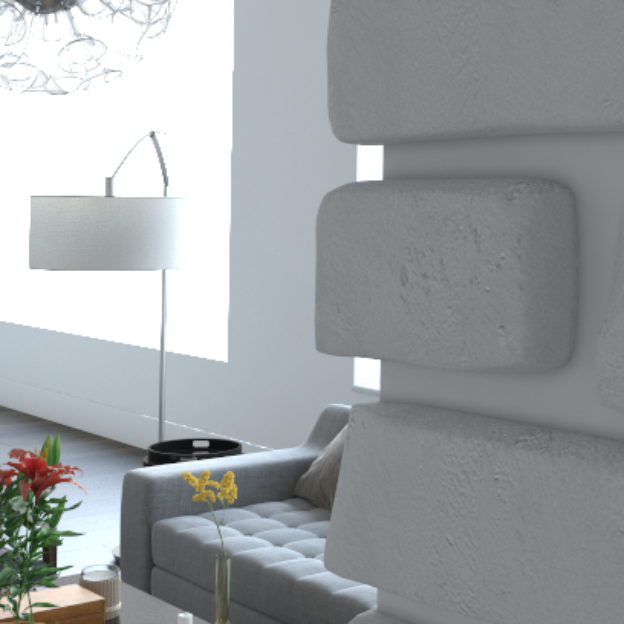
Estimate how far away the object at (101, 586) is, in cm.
344.4
